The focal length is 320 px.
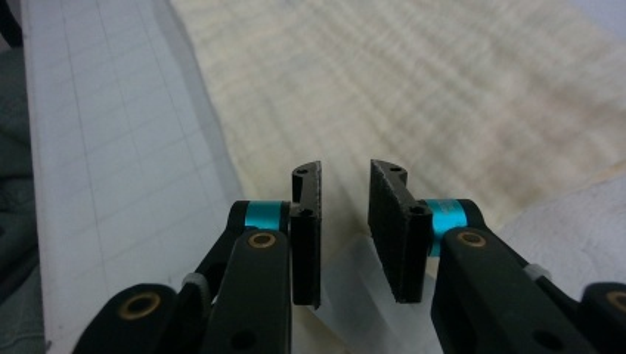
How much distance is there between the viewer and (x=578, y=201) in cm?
11.0

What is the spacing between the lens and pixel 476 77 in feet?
0.454

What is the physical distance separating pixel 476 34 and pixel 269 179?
0.117 m

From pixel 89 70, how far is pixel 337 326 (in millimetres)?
192

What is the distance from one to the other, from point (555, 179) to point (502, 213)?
0.94 inches

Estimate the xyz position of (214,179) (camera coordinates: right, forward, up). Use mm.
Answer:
(-41, 137, -1)

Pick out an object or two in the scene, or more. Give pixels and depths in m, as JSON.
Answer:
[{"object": "cloth", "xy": [443, 81], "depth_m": 0.140}]

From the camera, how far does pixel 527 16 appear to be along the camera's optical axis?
0.149 meters

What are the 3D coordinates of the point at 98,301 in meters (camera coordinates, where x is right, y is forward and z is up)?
(-0.081, 0.121, -0.047)

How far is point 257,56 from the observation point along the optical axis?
0.165 metres

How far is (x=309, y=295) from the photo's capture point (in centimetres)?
7.7

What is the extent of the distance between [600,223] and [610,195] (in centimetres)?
1.2

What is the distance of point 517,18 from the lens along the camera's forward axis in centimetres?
14.9

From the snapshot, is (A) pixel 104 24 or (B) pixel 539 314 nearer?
(B) pixel 539 314

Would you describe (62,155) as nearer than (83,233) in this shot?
No

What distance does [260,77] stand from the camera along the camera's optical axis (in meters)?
0.159

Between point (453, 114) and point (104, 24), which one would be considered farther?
point (104, 24)

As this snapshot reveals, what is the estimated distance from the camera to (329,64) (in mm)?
155
